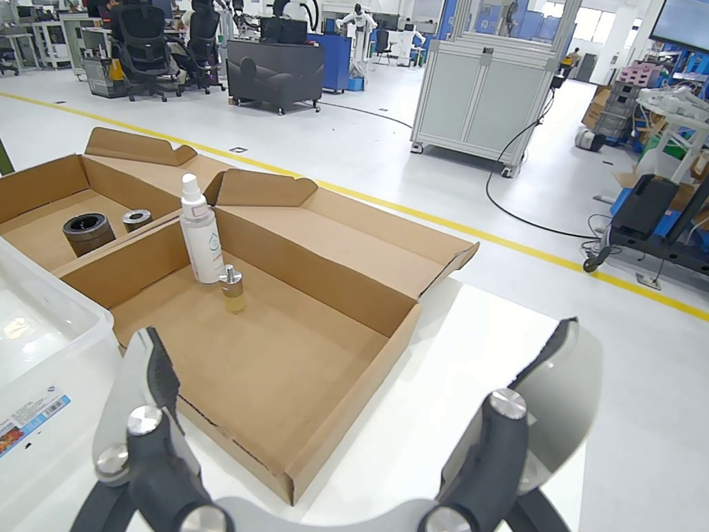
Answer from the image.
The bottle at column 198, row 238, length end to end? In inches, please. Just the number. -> 5.6
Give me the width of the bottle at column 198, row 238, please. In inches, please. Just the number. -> 1.6
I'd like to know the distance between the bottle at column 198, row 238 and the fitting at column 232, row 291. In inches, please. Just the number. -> 3.0
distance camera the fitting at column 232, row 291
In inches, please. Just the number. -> 15.7
